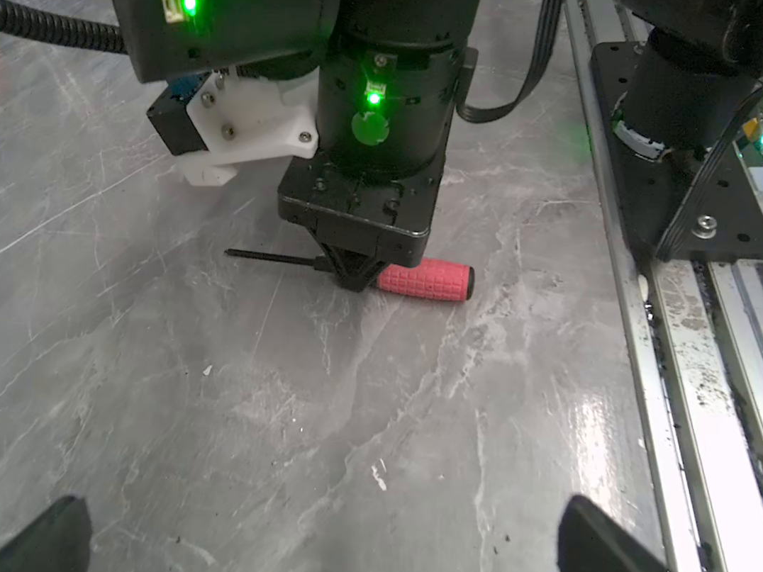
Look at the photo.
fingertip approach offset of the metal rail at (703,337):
145 millimetres
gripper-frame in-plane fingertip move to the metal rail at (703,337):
199 millimetres to the right / 67 millimetres down
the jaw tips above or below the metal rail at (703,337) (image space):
below
